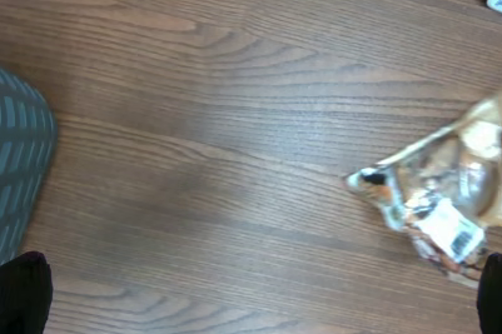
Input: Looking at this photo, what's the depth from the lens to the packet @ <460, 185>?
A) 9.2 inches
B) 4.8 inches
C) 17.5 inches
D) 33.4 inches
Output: C
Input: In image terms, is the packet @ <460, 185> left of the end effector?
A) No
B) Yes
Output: A
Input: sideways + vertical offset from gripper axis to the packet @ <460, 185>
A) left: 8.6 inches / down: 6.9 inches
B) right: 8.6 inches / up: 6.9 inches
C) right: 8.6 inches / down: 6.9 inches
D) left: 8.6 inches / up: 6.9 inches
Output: C
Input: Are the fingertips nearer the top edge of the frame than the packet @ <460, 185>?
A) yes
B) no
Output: B
